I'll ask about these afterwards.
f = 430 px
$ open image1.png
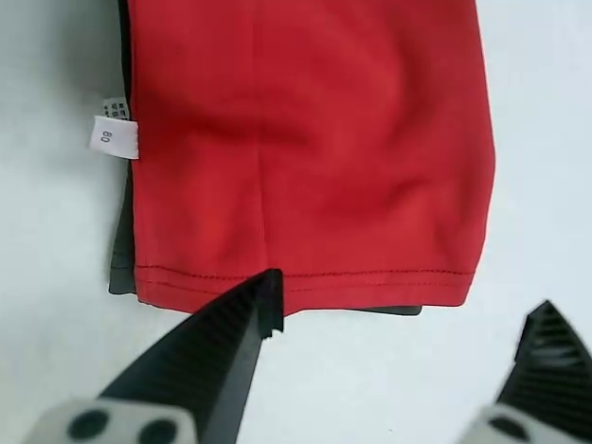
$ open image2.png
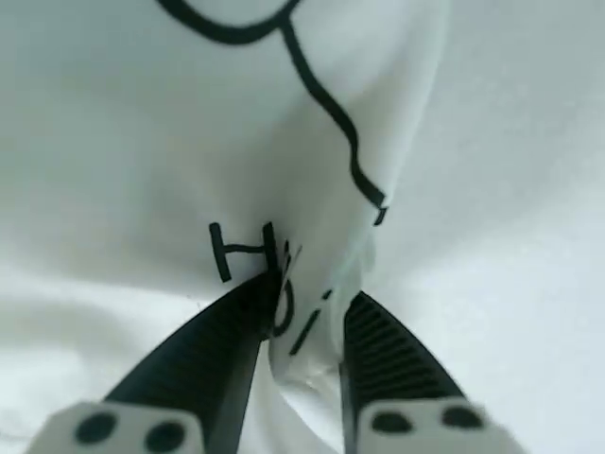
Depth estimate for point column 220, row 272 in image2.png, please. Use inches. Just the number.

5.3

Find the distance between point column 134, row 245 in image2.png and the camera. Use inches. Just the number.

5.1

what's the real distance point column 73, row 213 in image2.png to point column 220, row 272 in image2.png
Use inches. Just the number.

1.8

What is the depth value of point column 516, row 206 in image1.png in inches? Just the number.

9.5

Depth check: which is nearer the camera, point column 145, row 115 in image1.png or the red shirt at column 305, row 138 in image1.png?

point column 145, row 115 in image1.png

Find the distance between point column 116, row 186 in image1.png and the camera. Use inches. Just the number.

7.5

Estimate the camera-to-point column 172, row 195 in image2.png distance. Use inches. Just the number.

4.9

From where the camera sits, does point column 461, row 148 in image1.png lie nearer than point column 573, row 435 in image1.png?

no

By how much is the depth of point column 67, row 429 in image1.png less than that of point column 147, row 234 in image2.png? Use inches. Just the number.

2.3

